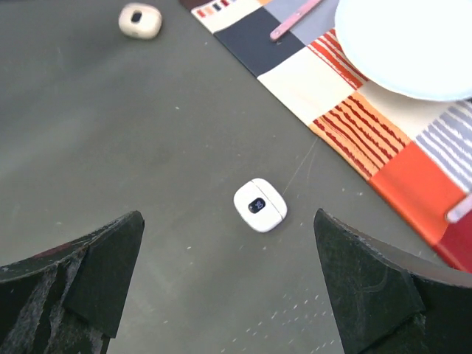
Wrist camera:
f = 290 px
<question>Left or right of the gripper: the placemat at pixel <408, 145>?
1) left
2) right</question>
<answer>2</answer>
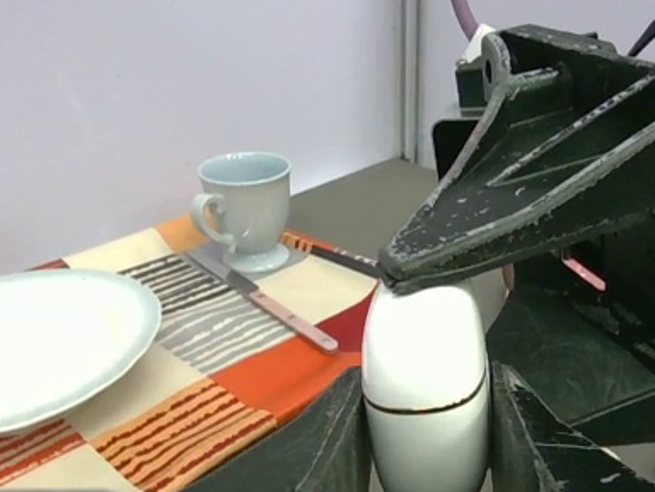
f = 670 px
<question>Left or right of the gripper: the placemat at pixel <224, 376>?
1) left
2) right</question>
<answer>1</answer>
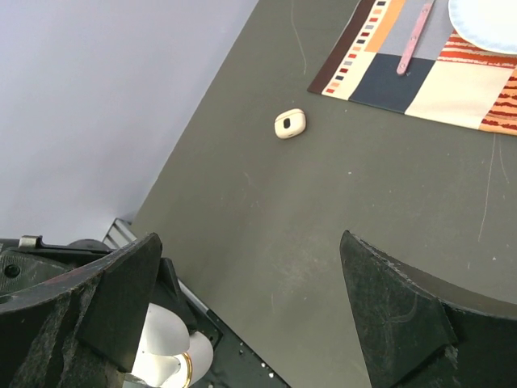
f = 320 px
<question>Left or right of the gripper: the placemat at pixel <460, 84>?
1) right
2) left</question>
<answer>1</answer>
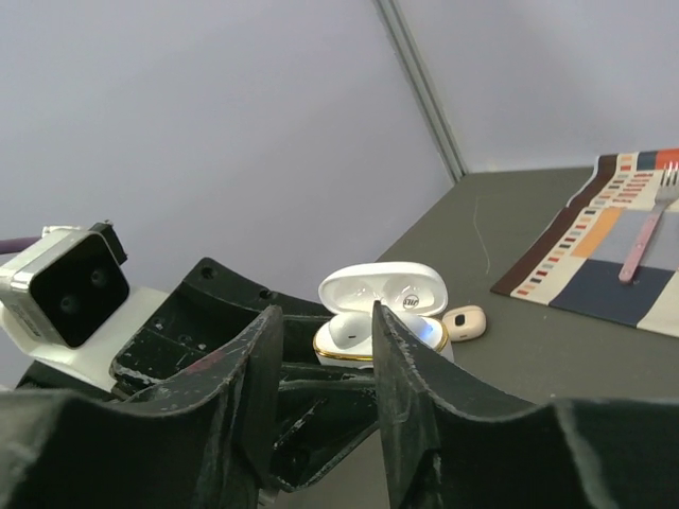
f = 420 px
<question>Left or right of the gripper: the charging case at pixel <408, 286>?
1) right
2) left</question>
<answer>1</answer>
